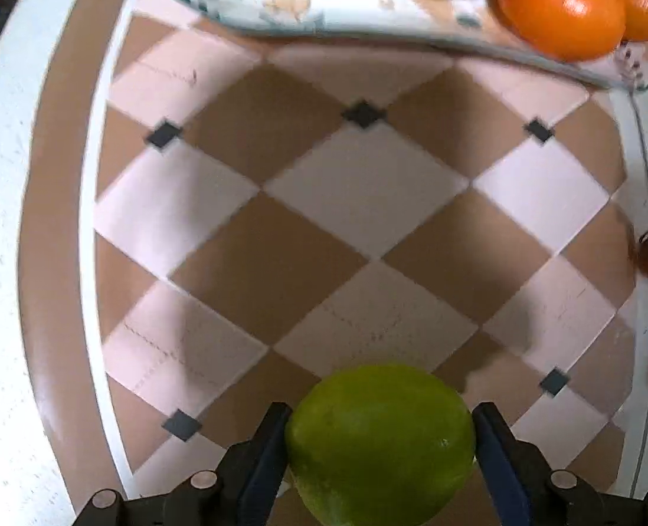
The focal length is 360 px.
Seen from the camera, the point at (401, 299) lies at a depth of 120 millimetres.
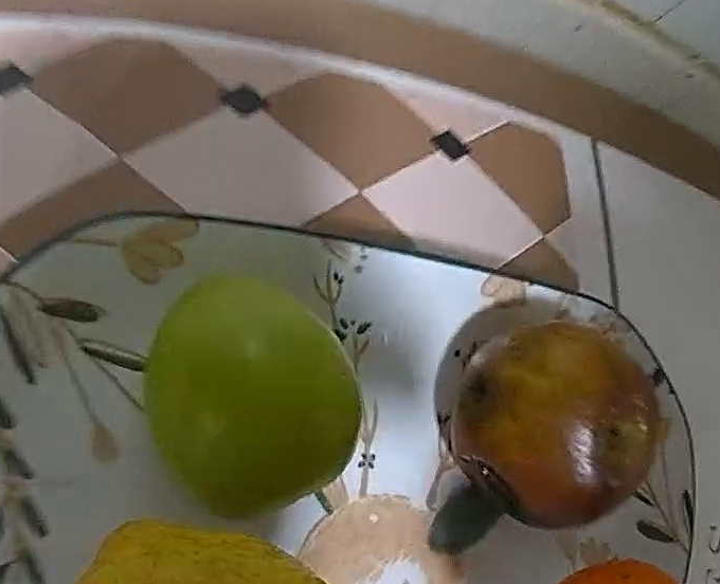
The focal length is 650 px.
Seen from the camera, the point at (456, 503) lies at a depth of 210 millimetres.
